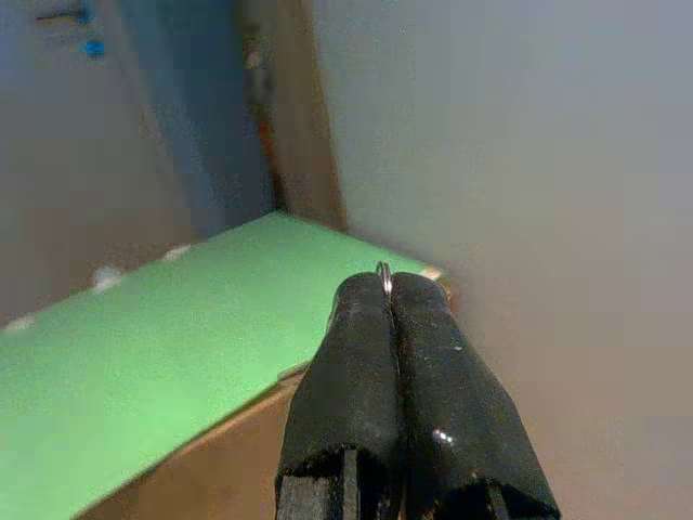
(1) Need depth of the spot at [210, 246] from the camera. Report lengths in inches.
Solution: Roughly 32.6 in from the viewpoint.
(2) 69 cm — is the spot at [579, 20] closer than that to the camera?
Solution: yes
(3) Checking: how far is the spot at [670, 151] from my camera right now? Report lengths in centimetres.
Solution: About 37.3 cm.
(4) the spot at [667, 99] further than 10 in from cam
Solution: yes
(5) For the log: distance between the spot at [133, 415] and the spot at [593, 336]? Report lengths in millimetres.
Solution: About 512 mm apart.
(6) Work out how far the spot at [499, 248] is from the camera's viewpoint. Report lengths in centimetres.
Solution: Depth: 55.5 cm.
